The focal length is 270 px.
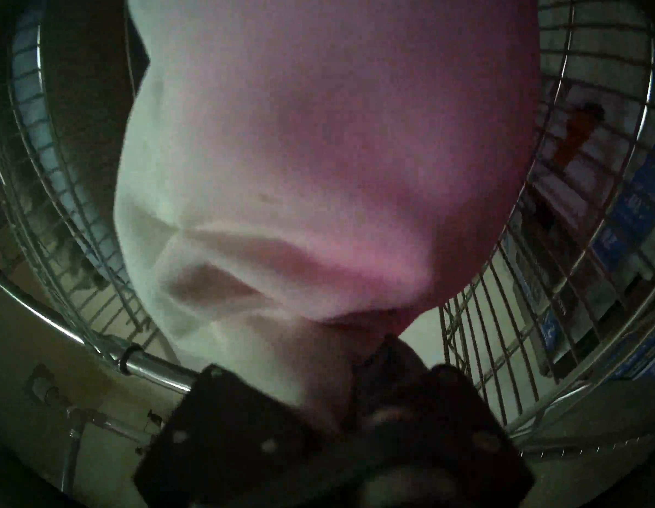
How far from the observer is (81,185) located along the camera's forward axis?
20.2cm

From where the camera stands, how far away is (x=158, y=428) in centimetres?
189.6

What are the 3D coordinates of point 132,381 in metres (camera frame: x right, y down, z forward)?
(-1.608, 1.053, 1.956)

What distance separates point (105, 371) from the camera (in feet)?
6.683

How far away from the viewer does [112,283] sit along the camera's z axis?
0.259 metres

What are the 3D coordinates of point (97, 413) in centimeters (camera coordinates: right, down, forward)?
(-166.0, 115.3, 155.0)

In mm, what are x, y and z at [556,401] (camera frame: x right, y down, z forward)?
(130, 85, 124)

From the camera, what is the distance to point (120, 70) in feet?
0.666

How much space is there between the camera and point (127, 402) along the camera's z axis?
2.098m

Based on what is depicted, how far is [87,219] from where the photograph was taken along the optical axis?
0.710 ft

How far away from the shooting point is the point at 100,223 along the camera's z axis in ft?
0.759

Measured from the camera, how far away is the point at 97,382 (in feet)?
6.620
